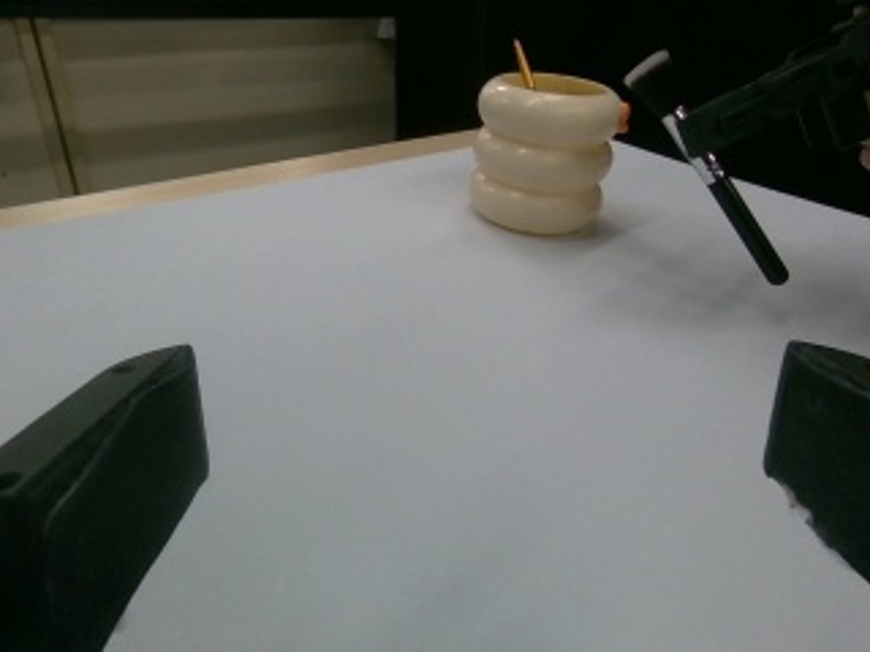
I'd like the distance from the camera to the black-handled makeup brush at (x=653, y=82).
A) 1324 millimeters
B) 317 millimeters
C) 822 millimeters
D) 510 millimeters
B
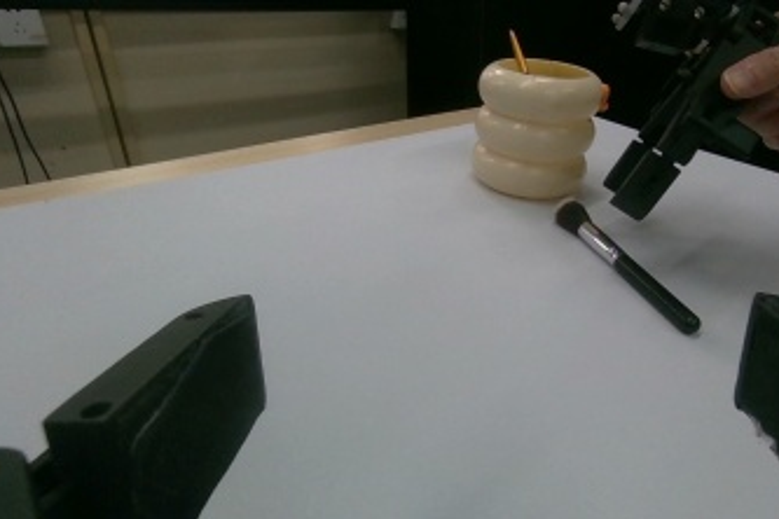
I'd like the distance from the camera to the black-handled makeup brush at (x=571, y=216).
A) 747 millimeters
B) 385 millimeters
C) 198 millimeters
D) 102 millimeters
B
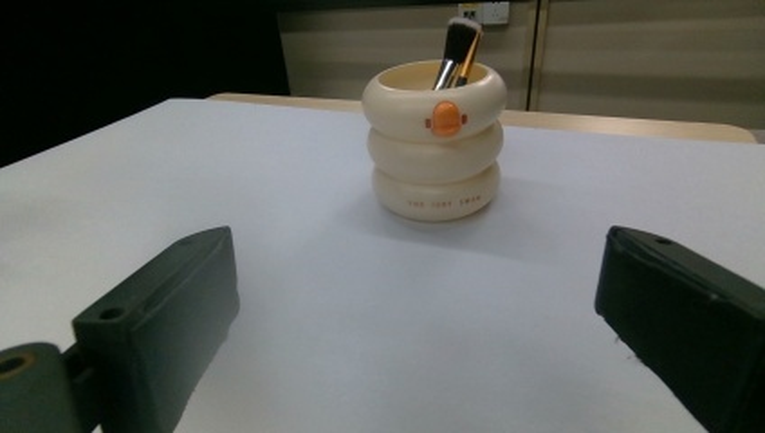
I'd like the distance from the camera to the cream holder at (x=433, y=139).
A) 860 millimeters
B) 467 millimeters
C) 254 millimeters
C
